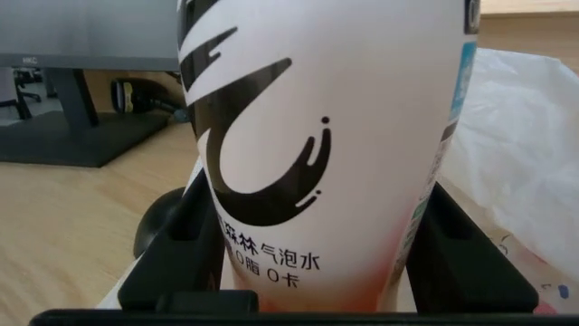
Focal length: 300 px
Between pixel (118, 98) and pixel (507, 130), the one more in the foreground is pixel (507, 130).
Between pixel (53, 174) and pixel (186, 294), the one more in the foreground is pixel (186, 294).
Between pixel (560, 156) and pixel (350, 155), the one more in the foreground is pixel (350, 155).
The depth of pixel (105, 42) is 358 millimetres.
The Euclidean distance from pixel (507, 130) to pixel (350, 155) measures 163 millimetres.
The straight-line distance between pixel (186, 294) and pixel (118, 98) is 548 millimetres.
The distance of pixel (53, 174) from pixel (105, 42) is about 165 millimetres.
